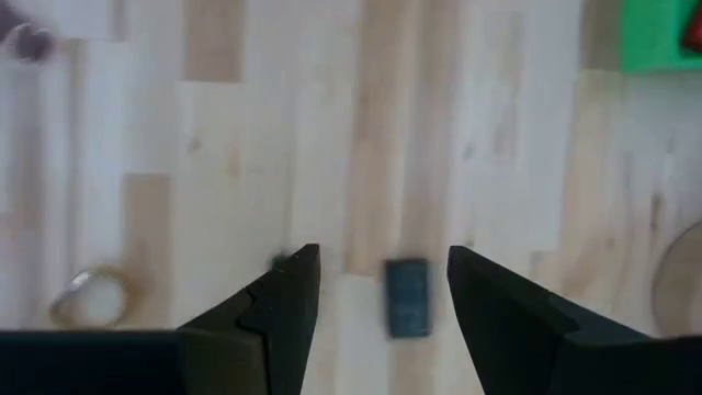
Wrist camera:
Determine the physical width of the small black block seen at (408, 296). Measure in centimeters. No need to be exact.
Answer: It measures about 4 cm.
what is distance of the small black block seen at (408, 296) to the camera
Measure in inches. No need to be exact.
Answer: It's roughly 11 in from the lens.
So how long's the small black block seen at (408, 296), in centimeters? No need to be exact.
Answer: Maybe 6 cm.
